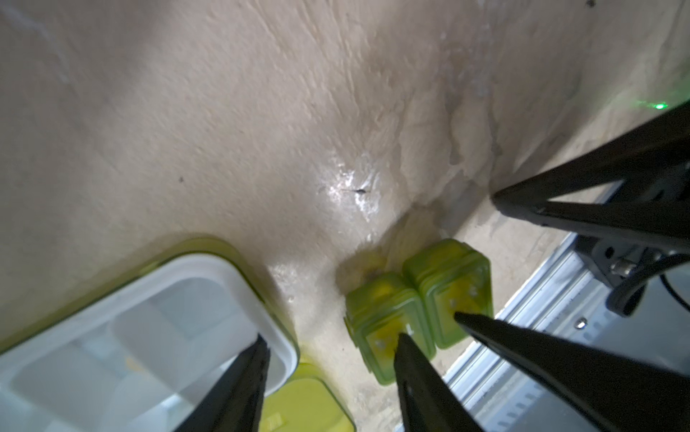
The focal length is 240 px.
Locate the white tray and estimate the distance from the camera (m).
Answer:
(149,318), 0.083 m

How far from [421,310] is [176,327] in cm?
9.3

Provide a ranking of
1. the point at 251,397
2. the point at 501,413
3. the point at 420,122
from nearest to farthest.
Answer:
1. the point at 251,397
2. the point at 420,122
3. the point at 501,413

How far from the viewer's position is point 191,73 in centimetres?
6.6

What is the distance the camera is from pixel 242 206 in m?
0.082

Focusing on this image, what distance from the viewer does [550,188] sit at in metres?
0.098

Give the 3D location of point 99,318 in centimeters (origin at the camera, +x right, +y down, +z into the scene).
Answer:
(-7.4, 3.2, 7.7)

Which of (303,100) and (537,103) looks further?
(537,103)

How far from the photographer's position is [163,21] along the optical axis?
61 millimetres

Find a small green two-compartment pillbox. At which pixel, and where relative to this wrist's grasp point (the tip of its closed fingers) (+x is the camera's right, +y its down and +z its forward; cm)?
(414, 296), offset (3.1, -1.9, -0.2)

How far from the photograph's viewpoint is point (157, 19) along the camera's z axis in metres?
0.060

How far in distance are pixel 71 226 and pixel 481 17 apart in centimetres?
14.5

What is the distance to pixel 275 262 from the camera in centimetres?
9.4

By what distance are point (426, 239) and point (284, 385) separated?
3.56 inches

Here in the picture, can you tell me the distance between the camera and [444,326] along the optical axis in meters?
0.100

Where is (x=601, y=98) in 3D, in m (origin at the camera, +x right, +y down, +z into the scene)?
(0.123, -0.048, 0.111)

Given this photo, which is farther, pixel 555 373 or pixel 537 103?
pixel 537 103

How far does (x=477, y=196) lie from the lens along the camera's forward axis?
11.0 centimetres

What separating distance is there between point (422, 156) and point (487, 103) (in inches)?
1.30
